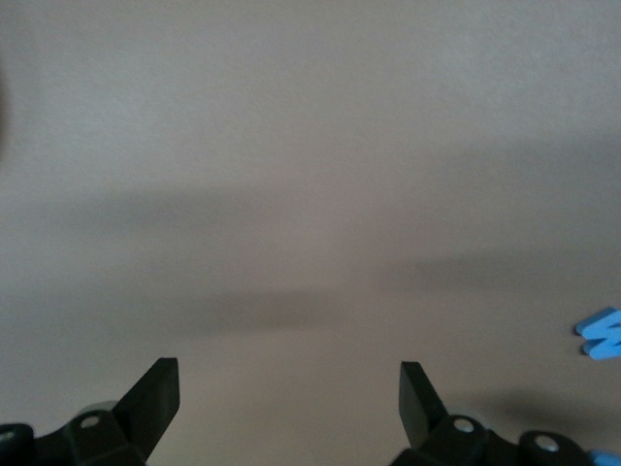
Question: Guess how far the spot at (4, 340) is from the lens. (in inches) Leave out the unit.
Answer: 13.4

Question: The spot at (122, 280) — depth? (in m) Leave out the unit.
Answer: 0.312

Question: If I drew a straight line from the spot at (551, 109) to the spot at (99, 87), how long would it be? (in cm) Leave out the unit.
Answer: 31.7

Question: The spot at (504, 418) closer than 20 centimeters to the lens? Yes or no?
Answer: no

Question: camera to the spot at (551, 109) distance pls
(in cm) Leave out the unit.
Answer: 25.0

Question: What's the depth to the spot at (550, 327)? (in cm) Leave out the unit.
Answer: 29.2

